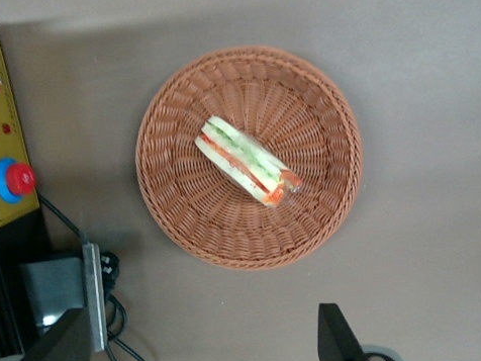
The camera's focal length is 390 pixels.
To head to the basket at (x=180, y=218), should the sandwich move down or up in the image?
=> down
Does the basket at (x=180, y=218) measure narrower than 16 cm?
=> No.
